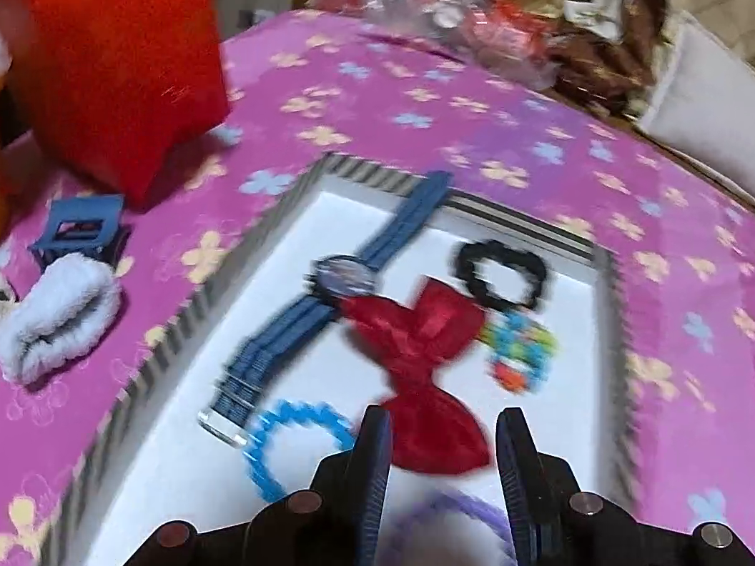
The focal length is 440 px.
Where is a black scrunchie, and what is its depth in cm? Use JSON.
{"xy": [472, 254], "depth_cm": 29.9}
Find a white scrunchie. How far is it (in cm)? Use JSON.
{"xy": [67, 312], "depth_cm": 16.8}
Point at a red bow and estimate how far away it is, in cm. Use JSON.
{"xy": [437, 438], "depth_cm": 20.1}
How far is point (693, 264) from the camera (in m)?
0.410
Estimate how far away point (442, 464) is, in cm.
19.8
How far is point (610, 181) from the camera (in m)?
0.481
